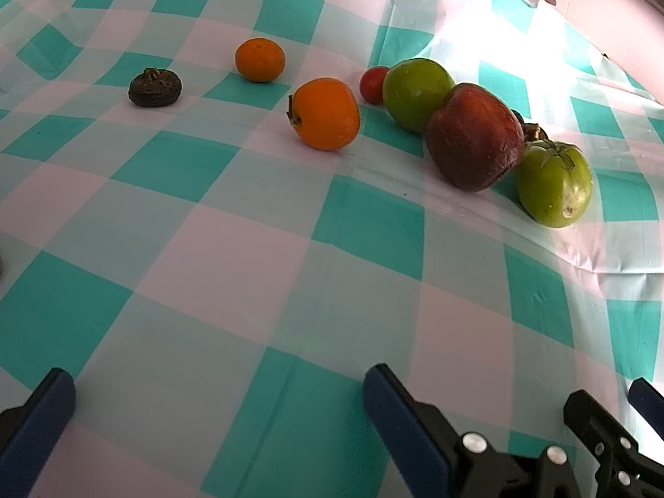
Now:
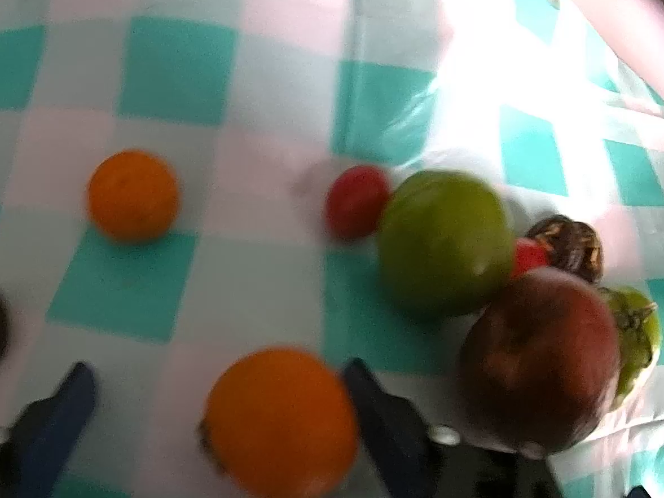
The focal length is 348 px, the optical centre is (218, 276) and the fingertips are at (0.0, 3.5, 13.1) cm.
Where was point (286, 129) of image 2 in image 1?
[346, 53]
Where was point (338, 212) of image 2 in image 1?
[367, 84]
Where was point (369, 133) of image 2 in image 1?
[391, 61]
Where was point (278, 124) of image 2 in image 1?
[341, 50]
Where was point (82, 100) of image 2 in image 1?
[233, 19]
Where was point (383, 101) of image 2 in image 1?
[399, 46]
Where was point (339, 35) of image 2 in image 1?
[380, 13]
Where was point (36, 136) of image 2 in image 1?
[203, 32]
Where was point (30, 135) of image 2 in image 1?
[198, 31]
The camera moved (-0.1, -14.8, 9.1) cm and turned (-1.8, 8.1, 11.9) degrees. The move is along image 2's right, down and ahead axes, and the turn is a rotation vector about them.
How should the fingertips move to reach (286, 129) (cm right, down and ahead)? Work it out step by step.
Match in image 1: (346, 53)
Lens distortion: too large to triangulate
Estimated depth ~ 15.3 cm
Right of the camera ~ 3.3 cm
Down from the camera ~ -7.0 cm
From the fingertips = (right, down, depth) - fingertips = (3.3, -7.0, 15.3) - (0.0, 3.5, 13.1) = (3.3, -10.5, 2.2) cm
Between the fingers? no
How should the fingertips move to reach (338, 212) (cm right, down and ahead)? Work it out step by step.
Match in image 1: (367, 84)
Lens distortion: too large to triangulate
Estimated depth ~ 13.6 cm
Right of the camera ~ 5.0 cm
Down from the camera ~ -2.6 cm
From the fingertips = (right, down, depth) - fingertips = (5.0, -2.6, 13.6) - (0.0, 3.5, 13.1) = (5.0, -6.1, 0.5) cm
Between the fingers? no
